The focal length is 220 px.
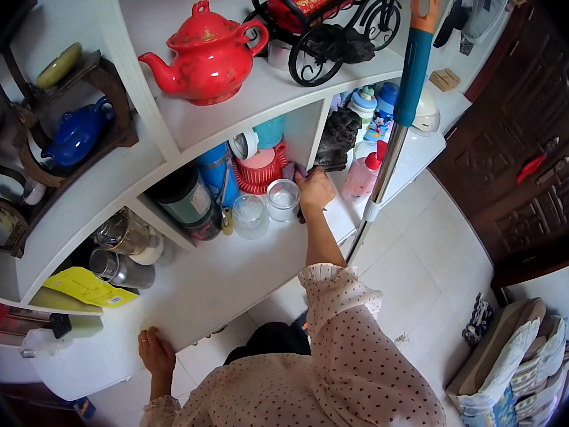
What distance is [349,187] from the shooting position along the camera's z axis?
0.473 m

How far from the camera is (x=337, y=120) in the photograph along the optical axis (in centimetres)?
43.3

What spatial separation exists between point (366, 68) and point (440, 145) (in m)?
0.543

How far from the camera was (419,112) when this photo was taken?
24.67 inches

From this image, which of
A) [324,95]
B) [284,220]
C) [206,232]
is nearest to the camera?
[324,95]

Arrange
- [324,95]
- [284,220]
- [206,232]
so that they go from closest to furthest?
1. [324,95]
2. [206,232]
3. [284,220]

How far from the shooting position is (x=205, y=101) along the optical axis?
0.271 m

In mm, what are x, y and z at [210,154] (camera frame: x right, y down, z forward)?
(-116, -93, 323)

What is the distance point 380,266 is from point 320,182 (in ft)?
3.865

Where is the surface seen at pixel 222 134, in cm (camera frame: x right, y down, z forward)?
(-7.5, -9.5, 24.4)

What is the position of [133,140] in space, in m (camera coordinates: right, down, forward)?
(-0.201, -0.098, 0.229)

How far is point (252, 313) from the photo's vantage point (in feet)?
4.024

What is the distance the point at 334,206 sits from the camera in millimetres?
518

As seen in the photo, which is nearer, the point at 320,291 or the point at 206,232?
the point at 320,291

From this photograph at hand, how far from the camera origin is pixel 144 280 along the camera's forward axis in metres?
0.391

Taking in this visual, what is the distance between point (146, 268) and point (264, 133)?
0.381 m

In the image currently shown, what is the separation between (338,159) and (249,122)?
32.2cm

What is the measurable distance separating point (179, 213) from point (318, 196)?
284 mm

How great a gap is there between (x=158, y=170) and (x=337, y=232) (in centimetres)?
40.6

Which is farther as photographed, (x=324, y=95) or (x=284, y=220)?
(x=284, y=220)

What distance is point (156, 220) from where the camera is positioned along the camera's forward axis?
28.6cm

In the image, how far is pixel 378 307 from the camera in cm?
32.6
